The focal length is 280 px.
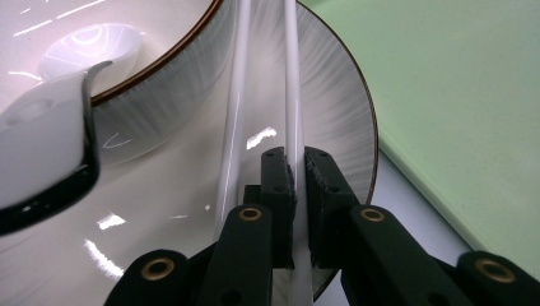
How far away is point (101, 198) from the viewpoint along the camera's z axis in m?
0.121

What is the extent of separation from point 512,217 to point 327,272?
11.1 centimetres

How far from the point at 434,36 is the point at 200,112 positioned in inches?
6.01

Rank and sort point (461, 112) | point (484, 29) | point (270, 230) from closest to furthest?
point (270, 230), point (461, 112), point (484, 29)

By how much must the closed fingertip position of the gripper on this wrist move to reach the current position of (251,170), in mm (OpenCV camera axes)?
(-17, 0, 4)

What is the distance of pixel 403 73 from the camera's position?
6.32 inches

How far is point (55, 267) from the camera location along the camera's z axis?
0.109m

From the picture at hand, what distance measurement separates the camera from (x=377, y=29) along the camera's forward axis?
6.83 inches

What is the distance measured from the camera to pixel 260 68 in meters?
0.148

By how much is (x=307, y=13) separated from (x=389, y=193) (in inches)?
3.75

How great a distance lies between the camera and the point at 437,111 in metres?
0.151

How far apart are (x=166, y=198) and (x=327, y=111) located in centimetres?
8.4

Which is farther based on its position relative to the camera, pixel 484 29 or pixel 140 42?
pixel 484 29

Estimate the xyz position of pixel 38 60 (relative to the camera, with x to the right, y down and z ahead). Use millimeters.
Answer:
(-105, -42, 124)

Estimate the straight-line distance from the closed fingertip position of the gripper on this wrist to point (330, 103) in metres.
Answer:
0.039

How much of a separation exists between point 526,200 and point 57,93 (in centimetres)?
18.5

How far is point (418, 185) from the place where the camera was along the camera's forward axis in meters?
0.130

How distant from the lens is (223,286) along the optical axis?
0.158 ft

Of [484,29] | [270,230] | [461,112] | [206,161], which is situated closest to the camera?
[270,230]

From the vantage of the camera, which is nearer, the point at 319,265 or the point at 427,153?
the point at 319,265

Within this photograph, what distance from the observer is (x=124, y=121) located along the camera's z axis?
71mm

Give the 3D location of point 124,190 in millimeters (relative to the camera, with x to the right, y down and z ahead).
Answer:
(-65, 17, 123)

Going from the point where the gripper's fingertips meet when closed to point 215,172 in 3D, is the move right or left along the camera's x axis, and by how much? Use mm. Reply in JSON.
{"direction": "left", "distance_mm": 35}

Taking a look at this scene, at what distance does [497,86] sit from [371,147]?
0.112 m

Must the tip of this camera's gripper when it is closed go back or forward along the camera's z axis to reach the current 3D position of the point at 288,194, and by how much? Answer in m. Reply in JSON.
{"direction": "back", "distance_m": 0.040}

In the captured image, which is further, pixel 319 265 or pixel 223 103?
pixel 223 103

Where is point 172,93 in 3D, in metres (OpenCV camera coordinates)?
(-0.027, -0.016, 0.076)
